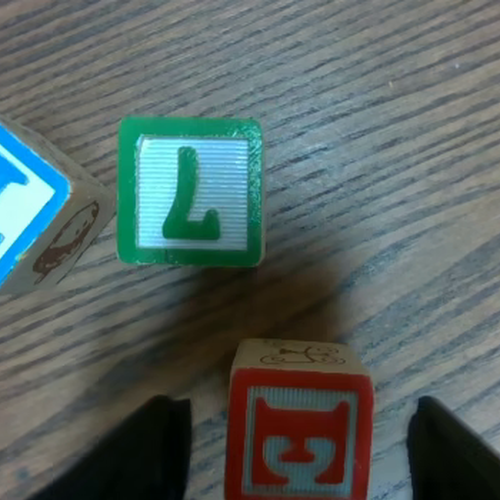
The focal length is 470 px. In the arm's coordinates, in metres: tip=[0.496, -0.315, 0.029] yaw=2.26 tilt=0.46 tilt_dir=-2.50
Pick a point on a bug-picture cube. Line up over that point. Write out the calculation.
Bug-picture cube: at (302, 386)
Where the gripper would land: (278, 421)
Gap right in the image ≈ 0.005 m
Gap up in the image ≈ 0.008 m
Image right, in the arm's axes = (cos(yaw), sin(yaw)) = (cos(2.26), sin(2.26)) = (-0.636, 0.772)
Image up, in the arm's axes = (-sin(yaw), cos(yaw)) = (-0.772, -0.636)
Move = gap right × image right + gap up × image up = 0.005 × (-0.636, 0.772) + 0.008 × (-0.772, -0.636) = (-0.009, -0.001) m
Goal = tip + move = (0.496, -0.315) + (-0.009, -0.001) = (0.487, -0.316) m
Distance to move = √((-0.009)² + (-0.001)²) = 0.009 m
Already lined up (within 0.02 m)? 0.009 < 0.02, so yes
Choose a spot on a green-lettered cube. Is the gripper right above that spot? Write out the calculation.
Green-lettered cube: at (190, 157)
Where the gripper would land: (278, 421)
Gap right in the image ≈ -0.018 m
Gap up in the image ≈ 0.054 m
Image right, in the arm's axes = (cos(yaw), sin(yaw)) = (cos(2.26), sin(2.26)) = (-0.636, 0.772)
Image up, in the arm's axes = (-sin(yaw), cos(yaw)) = (-0.772, -0.636)
Move = gap right × image right + gap up × image up = -0.018 × (-0.636, 0.772) + 0.054 × (-0.772, -0.636) = (-0.030, -0.048) m
Goal = tip + move = (0.496, -0.315) + (-0.030, -0.048) = (0.466, -0.363) m
Distance to move = √((-0.030)² + (-0.048)²) = 0.057 m
Lined up (within 0.02 m)? 0.057 ≥ 0.02, so no
